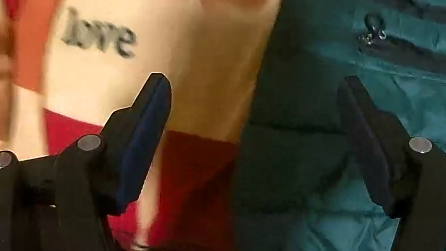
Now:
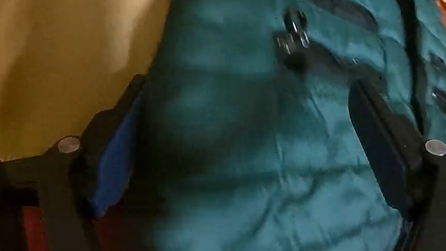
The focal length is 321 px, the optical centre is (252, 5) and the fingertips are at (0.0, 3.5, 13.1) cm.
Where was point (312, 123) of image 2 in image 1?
[395, 100]
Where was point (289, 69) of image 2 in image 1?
[370, 58]
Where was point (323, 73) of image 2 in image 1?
[407, 62]
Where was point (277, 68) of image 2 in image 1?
[358, 57]
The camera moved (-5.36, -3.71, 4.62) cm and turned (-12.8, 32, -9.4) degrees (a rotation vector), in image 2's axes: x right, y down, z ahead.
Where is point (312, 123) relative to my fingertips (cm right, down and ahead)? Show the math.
Same point in image 1: (395, 100)
Lens distortion: too large to triangulate
Estimated depth ≈ 13.3 cm
Right of the camera ≈ 2.6 cm
Down from the camera ≈ 5.2 cm
Offset = (right, down, depth) − fingertips = (2.6, 5.2, 13.3) − (0.0, 3.5, 13.1) = (2.6, 1.7, 0.2) cm
Is that point where the fingertips would close? maybe
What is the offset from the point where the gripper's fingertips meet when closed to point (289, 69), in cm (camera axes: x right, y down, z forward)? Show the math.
Same point in image 1: (370, 58)
Lens distortion: small
Without the rotation = (370, 58) rotated by (12.8, -32, 9.4) degrees = (181, -13)
Parallax in x = 181 − 289 = -108 px
Pixels from centre = 181 − 252 = -71 px
Depth = (focal length × move right − pixels from centre × move ahead) ÷ parallax = (321 × (-5.36) − (-71) × 4.62) ÷ (-108) = (-1720.56 − (-328.02)) ÷ (-108) = -1392.54 ÷ (-108) = 12.9 cm
Right of the camera = (x − centre x) × depth ÷ focal length = (289 − 252) × 12.9 ÷ 321 = 1.5 cm
Down from the camera = (y − centre y) × depth ÷ focal length = (69 − 5) × 12.9 ÷ 321 = 2.6 cm
Offset = (right, down, depth) − fingertips = (1.5, 2.6, 12.9) − (0.0, 3.5, 13.1) = (1.5, -0.9, -0.2) cm
Is that point where the fingertips would close? yes
